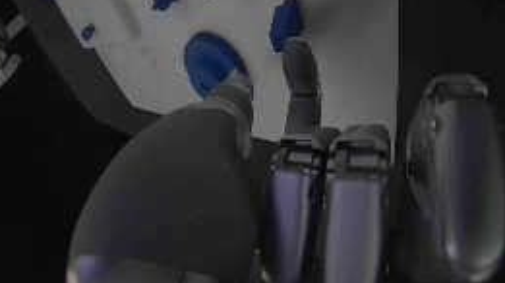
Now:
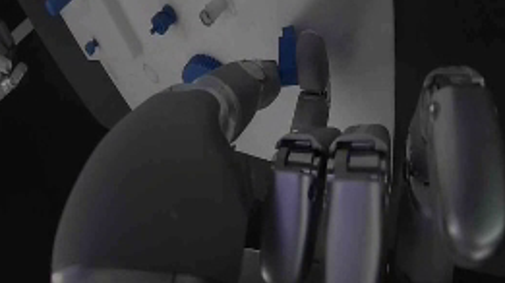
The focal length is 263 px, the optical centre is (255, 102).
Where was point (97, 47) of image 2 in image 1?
[94, 32]
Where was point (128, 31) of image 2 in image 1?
[127, 14]
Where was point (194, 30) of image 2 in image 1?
[196, 6]
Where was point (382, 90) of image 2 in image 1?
[386, 58]
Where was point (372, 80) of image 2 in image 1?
[376, 48]
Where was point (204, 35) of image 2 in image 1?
[206, 11]
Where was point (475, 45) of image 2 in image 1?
[475, 10]
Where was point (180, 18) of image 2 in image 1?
out of view
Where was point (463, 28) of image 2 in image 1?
out of view
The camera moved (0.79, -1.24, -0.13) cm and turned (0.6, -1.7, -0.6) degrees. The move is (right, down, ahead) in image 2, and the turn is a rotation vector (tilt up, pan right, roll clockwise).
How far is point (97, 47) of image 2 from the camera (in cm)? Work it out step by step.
Match in image 1: (94, 32)
Lens distortion: too large to triangulate
Estimated depth ≈ 27.6 cm
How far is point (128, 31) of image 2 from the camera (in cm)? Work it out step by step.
Match in image 1: (127, 14)
Lens distortion: too large to triangulate
Estimated depth ≈ 23.6 cm
